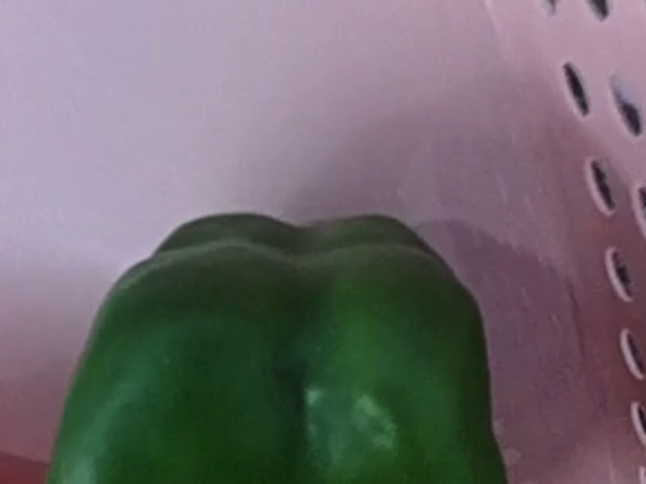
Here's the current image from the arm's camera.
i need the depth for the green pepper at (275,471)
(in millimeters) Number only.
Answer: 72
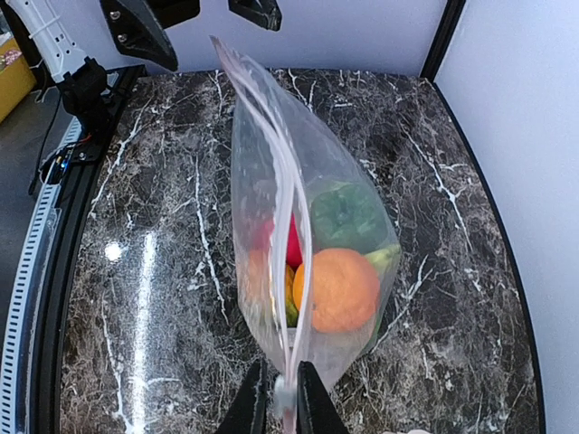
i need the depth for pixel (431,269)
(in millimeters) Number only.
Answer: 416
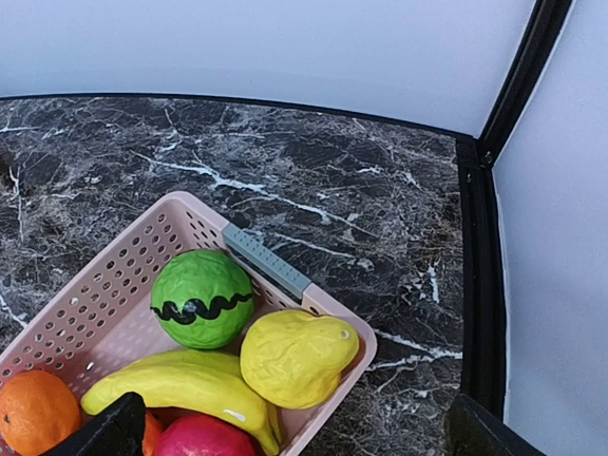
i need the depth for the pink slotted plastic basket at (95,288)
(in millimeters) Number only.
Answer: 262
